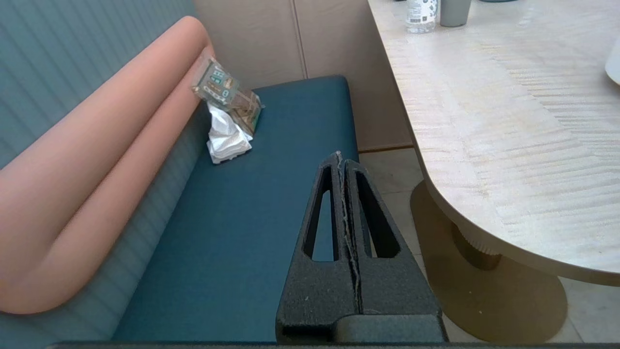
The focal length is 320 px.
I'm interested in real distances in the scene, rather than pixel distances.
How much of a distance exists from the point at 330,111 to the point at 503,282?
0.852m

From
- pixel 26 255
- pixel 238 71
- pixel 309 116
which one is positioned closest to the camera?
pixel 26 255

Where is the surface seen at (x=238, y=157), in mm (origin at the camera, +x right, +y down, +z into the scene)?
(-257, -68, 1093)

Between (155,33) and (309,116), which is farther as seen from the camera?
(309,116)

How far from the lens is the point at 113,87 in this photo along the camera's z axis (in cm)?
72.8

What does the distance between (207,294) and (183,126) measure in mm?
539

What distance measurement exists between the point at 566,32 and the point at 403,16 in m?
0.413

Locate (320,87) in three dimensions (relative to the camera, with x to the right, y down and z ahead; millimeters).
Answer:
(35, -400, 1411)

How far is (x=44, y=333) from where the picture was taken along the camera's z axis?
0.508m

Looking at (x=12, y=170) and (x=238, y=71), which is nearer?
(x=12, y=170)

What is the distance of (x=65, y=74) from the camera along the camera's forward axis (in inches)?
24.71

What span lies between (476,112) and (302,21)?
3.734 feet

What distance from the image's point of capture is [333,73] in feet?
5.098

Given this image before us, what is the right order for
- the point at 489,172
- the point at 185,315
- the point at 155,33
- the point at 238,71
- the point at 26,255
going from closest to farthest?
the point at 489,172 < the point at 26,255 < the point at 185,315 < the point at 155,33 < the point at 238,71

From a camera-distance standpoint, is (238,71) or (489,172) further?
(238,71)

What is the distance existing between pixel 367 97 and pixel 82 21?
48.54 inches

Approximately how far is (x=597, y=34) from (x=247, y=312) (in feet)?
2.904

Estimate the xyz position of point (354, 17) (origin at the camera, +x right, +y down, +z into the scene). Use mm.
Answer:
(184, -700, 1381)

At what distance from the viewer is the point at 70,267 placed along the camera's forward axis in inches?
21.15

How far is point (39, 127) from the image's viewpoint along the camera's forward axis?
56.6 centimetres

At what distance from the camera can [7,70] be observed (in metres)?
0.516

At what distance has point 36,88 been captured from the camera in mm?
564

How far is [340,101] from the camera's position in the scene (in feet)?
4.244
